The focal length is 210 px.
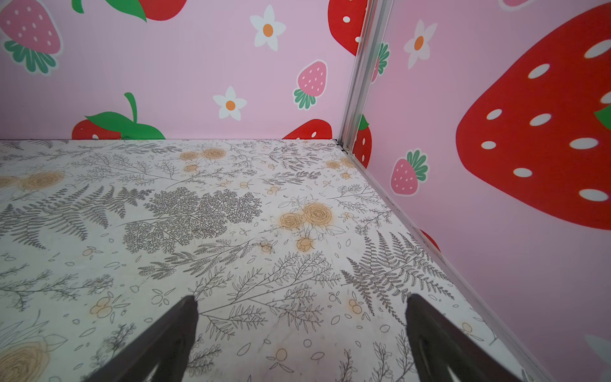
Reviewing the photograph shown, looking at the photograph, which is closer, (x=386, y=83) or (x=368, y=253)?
(x=368, y=253)

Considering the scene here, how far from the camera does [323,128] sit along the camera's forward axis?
0.530 meters

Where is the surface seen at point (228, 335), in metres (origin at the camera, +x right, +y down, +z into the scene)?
(-0.060, 0.113, 0.174)

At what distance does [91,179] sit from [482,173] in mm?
511

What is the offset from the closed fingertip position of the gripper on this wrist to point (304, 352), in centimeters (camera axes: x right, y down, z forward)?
(0.3, 7.4, 7.7)

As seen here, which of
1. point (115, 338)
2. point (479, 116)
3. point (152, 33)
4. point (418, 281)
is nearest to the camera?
point (115, 338)

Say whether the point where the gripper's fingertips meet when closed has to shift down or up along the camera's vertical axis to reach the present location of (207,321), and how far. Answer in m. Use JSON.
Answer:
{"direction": "down", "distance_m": 0.056}

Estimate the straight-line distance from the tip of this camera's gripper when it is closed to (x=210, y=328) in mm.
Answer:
125

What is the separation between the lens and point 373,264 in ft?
0.805

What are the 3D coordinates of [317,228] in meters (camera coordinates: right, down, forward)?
(0.020, 0.051, 0.277)

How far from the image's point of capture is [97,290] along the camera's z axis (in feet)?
0.612

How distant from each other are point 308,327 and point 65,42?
50.9cm

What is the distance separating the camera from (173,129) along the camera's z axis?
1.428ft

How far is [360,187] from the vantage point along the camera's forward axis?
36.4cm

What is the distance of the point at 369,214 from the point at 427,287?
109mm

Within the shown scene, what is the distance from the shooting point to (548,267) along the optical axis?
0.211 meters

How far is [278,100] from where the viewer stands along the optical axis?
46.4cm

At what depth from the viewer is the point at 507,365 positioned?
183 millimetres

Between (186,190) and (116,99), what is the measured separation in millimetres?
241

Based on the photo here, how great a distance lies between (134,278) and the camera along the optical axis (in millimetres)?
198

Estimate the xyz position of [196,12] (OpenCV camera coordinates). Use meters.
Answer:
(-0.172, -0.267, 0.351)

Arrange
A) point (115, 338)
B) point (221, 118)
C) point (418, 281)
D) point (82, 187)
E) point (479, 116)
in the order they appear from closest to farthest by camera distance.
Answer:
point (115, 338)
point (418, 281)
point (479, 116)
point (82, 187)
point (221, 118)

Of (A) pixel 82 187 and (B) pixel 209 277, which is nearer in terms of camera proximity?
(B) pixel 209 277

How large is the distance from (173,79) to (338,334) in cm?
45.3

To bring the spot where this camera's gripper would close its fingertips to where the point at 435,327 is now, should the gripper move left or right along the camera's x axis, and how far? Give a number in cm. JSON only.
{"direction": "right", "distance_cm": 4.7}

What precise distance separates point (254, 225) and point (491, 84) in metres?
0.318

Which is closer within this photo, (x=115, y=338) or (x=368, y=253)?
(x=115, y=338)
